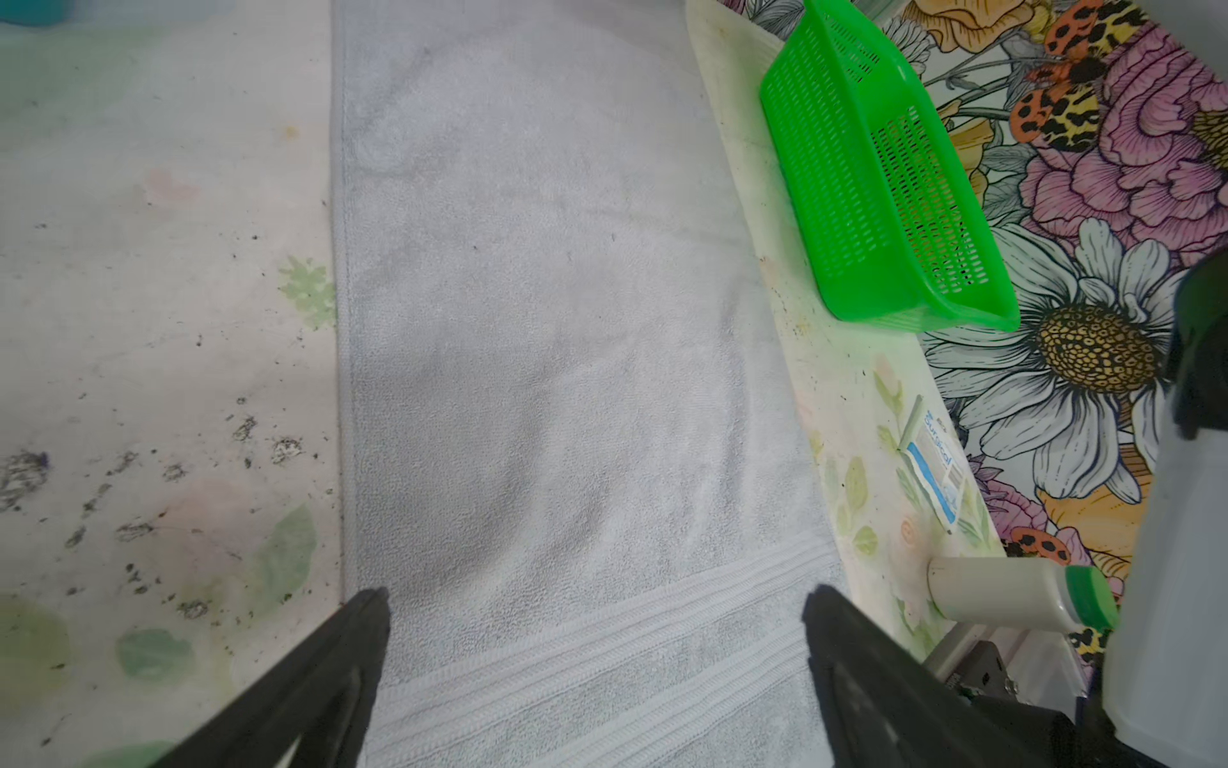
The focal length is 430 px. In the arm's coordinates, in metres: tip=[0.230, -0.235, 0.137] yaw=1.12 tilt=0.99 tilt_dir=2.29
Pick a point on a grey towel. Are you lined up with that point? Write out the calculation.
Grey towel: pixel (586, 518)
Where the gripper would land, going straight down: (450, 598)
Gap right in the picture ≈ 0.068 m
Gap up in the picture ≈ 0.035 m
Picture right, in the arm's axes = (cos(yaw), sin(yaw)) = (cos(1.12), sin(1.12)) = (0.436, 0.900)
Picture up, in the arm's axes = (-sin(yaw), cos(yaw)) = (-0.900, 0.436)
Move = gap right × picture right + gap up × picture up = 0.068 × (0.436, 0.900) + 0.035 × (-0.900, 0.436) = (-0.002, 0.076) m
Target = tip + move = (0.230, -0.235) + (-0.002, 0.076) = (0.228, -0.159) m
Distance to move = √((-0.002)² + 0.076²) = 0.076 m
Lined up (within 0.02 m)? 0.076 ≥ 0.02, so no
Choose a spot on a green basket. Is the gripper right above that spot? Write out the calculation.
Green basket: pixel (905, 260)
Where the gripper would land, going straight down: (450, 598)
Gap right in the picture ≈ 0.312 m
Gap up in the picture ≈ 0.226 m
Picture right, in the arm's axes = (cos(yaw), sin(yaw)) = (cos(1.12), sin(1.12)) = (0.436, 0.900)
Picture up, in the arm's axes = (-sin(yaw), cos(yaw)) = (-0.900, 0.436)
Move = gap right × picture right + gap up × picture up = 0.312 × (0.436, 0.900) + 0.226 × (-0.900, 0.436) = (-0.067, 0.379) m
Target = tip + move = (0.230, -0.235) + (-0.067, 0.379) = (0.163, 0.144) m
Distance to move = √((-0.067)² + 0.379²) = 0.385 m
Lined up (within 0.02 m)? 0.385 ≥ 0.02, so no
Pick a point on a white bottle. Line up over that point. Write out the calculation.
White bottle: pixel (1030, 593)
Where the gripper would land, going straight down: (450, 598)
Gap right in the picture ≈ 0.427 m
Gap up in the picture ≈ -0.007 m
Picture right, in the arm's axes = (cos(yaw), sin(yaw)) = (cos(1.12), sin(1.12)) = (0.436, 0.900)
Picture up, in the arm's axes = (-sin(yaw), cos(yaw)) = (-0.900, 0.436)
Move = gap right × picture right + gap up × picture up = 0.427 × (0.436, 0.900) + (-0.007) × (-0.900, 0.436) = (0.192, 0.381) m
Target = tip + move = (0.230, -0.235) + (0.192, 0.381) = (0.422, 0.146) m
Distance to move = √(0.192² + 0.381²) = 0.427 m
Lined up already (within 0.02 m)? 0.427 ≥ 0.02, so no
